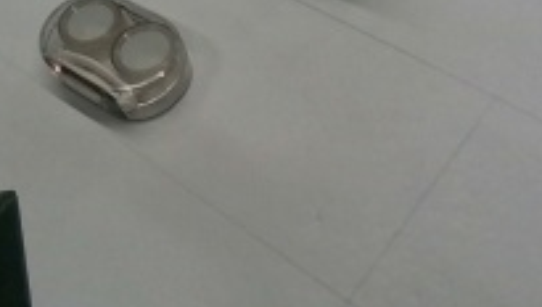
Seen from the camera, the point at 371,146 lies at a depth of 8in.
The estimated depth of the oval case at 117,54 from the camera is 9in.
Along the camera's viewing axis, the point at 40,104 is 9in out.
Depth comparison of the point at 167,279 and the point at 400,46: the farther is the point at 400,46.
